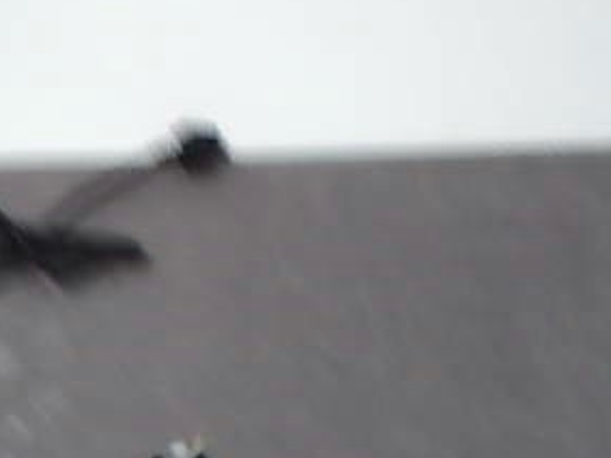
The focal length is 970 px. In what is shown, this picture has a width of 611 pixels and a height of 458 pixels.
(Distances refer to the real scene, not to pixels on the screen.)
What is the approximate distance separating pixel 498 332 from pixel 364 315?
0.242 ft

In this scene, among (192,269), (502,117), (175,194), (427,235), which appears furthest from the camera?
(502,117)

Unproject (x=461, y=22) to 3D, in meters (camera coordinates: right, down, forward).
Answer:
(0.109, -0.147, 0.724)

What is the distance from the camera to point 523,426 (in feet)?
1.596

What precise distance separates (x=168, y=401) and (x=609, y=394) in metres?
0.224

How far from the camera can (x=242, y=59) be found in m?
0.727

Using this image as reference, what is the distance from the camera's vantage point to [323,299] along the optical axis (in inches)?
22.93

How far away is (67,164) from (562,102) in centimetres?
37.6

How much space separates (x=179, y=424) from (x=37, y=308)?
14.3cm

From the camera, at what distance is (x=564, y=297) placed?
59.1 centimetres

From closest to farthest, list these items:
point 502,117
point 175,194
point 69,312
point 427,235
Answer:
point 69,312 → point 427,235 → point 175,194 → point 502,117

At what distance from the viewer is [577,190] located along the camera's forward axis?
72.0 cm

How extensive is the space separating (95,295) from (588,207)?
342 mm

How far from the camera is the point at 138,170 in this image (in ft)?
2.429

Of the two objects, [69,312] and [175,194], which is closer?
[69,312]

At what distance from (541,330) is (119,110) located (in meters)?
0.358

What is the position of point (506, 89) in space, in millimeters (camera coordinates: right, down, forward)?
(147, -103, 753)

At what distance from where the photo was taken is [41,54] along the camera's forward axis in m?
0.714

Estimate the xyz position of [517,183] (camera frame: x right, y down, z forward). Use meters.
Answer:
(0.150, -0.032, 0.726)

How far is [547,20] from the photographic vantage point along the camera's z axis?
2.391ft

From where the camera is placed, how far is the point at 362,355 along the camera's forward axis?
0.534m
